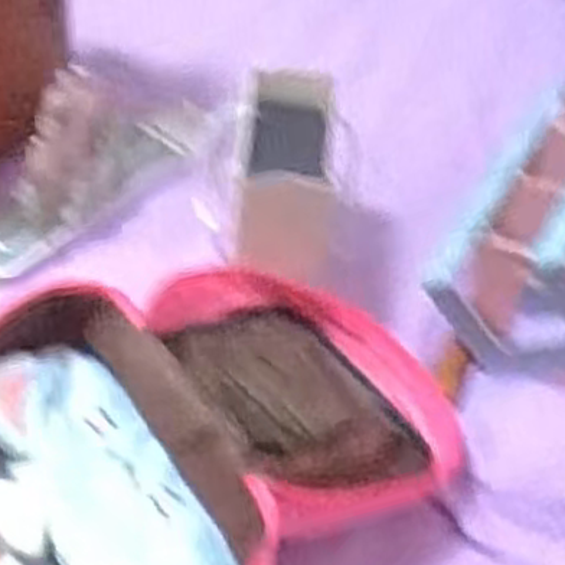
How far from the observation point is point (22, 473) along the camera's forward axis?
646mm

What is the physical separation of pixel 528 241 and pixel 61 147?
372 mm

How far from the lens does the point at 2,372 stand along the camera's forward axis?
0.656 metres

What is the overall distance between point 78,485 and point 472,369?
0.317 meters

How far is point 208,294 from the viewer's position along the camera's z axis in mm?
772

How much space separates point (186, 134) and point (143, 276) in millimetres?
152

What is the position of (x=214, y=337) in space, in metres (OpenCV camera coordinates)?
(-0.052, 0.042, 0.770)

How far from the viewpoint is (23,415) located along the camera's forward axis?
657 mm

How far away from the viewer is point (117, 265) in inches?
33.22

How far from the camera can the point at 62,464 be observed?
651 millimetres

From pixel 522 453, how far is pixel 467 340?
9.6 centimetres

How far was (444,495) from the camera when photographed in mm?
719

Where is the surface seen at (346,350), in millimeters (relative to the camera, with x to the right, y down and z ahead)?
(48, 53, 800)

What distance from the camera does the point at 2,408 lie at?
649 millimetres

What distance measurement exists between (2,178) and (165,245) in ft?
0.480

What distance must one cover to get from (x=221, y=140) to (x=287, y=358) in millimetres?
217

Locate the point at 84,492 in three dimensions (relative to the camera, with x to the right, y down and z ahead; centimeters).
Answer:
(-12.5, 13.2, 64.0)

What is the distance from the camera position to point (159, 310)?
2.522 ft
